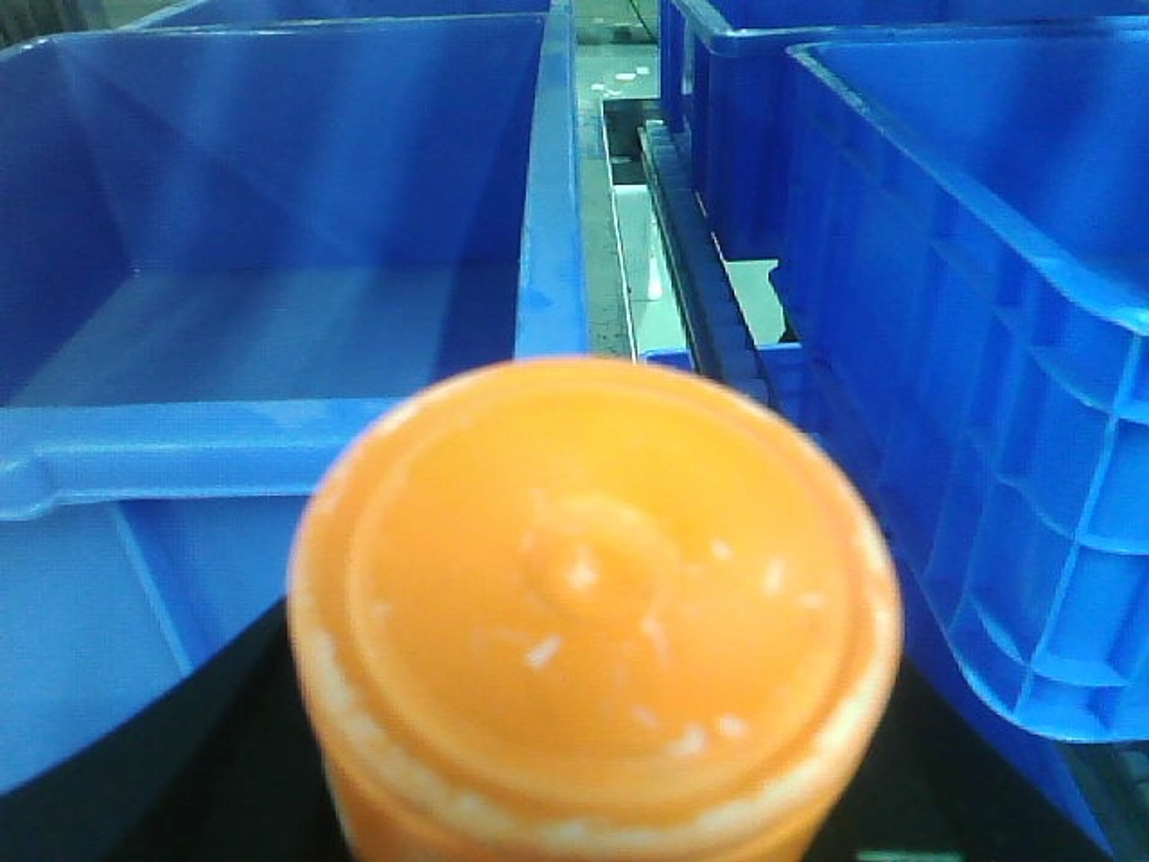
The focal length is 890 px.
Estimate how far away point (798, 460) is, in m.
0.08
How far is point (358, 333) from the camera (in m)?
0.57
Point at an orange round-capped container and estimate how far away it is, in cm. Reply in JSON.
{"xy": [593, 595], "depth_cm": 7.2}
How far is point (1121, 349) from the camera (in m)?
0.24
